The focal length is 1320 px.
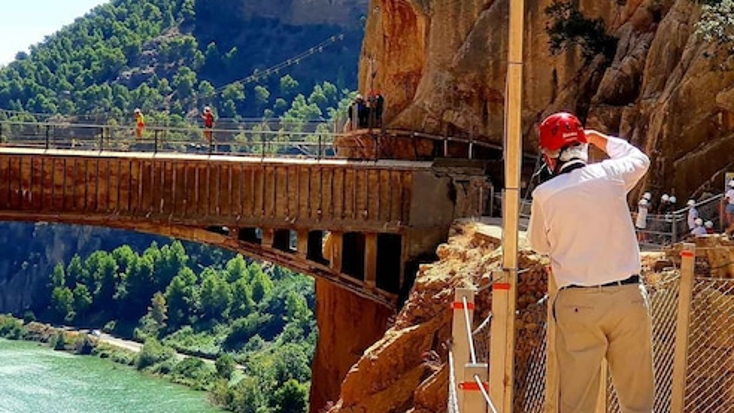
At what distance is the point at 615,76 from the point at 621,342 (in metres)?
24.0

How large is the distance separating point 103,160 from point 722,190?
39.9 feet

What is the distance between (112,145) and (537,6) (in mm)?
10945

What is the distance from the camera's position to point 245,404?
65.9m

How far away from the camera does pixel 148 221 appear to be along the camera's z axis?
26.6m

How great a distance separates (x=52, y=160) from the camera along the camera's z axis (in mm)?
26801

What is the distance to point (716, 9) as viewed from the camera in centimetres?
2521

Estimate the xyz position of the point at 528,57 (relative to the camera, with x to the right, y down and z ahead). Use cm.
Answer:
(396, -365, 3215)

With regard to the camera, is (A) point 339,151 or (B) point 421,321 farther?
(A) point 339,151

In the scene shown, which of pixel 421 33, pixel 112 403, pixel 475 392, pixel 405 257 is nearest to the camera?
pixel 475 392

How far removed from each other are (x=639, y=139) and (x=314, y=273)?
7.49 meters

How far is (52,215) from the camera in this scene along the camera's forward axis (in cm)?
2672

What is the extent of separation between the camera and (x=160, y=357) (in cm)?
8086

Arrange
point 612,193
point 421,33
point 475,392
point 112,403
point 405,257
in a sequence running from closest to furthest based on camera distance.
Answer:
point 475,392 → point 612,193 → point 405,257 → point 421,33 → point 112,403

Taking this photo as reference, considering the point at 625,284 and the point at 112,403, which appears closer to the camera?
the point at 625,284

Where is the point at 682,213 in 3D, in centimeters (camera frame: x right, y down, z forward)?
(506, 12, 2106)

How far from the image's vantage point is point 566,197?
6.39m

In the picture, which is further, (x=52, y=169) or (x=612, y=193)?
(x=52, y=169)

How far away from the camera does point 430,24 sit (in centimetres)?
3473

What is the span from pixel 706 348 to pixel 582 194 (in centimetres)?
431

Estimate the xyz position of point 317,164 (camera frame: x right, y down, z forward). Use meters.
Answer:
(-0.98, -0.83, 26.14)

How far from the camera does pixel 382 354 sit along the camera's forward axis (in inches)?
752

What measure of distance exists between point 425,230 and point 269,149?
467cm
